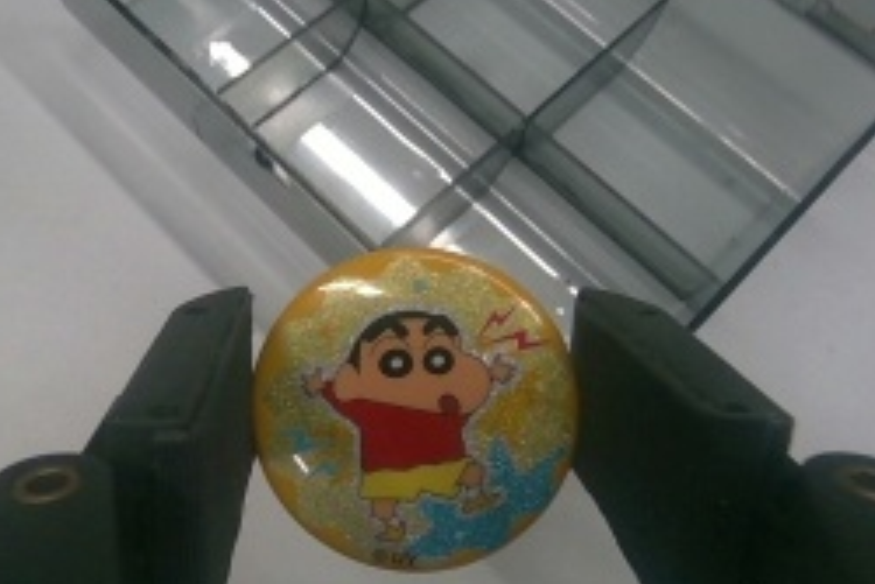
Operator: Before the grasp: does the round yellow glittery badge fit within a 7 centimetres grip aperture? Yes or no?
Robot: yes
